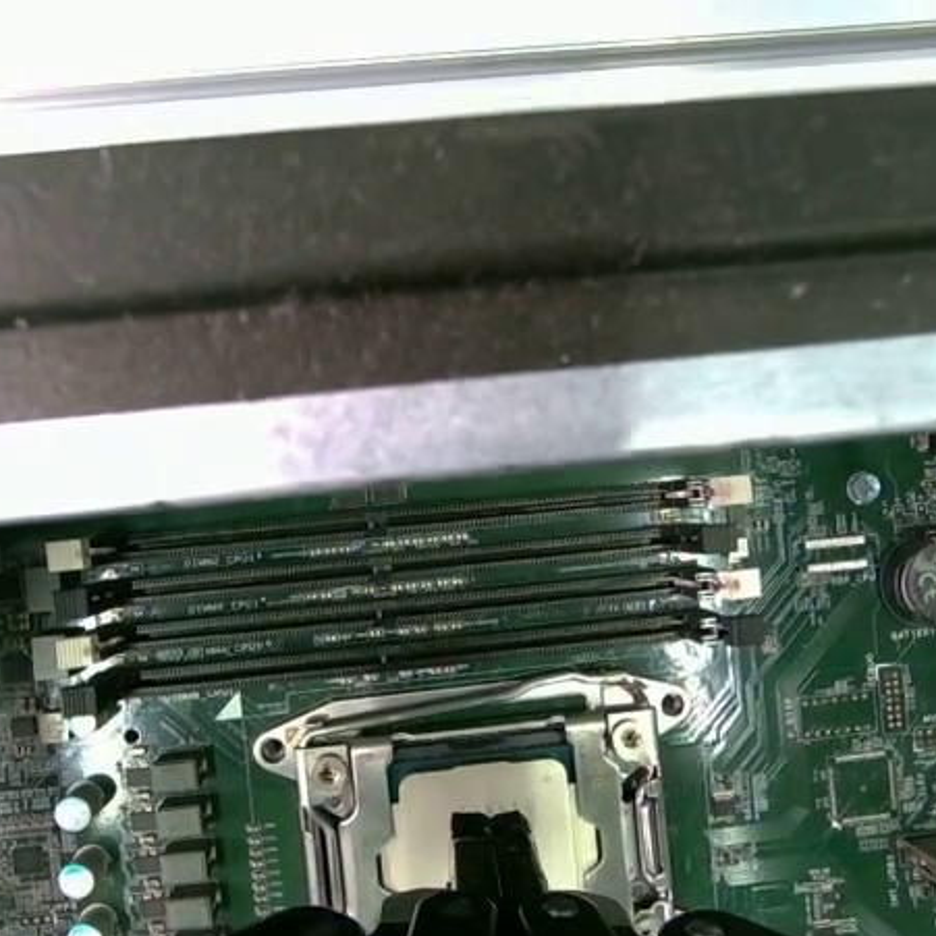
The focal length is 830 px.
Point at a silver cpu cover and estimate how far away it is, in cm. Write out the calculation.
Position in the image: (559, 748)
Endpoints: (299, 799), (660, 804)
Apparent size = √((660 - 299)² + (804 - 799)²) = 361 px
Actual size ≈ 8.3 cm
Depth = focal length · actual size / apparent size = 830 · 8.3 / 361 = 19.1 cm
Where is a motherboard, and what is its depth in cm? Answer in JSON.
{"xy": [28, 721], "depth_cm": 18.7}
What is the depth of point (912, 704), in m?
0.199
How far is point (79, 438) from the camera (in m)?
0.042
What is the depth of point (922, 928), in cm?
19.8
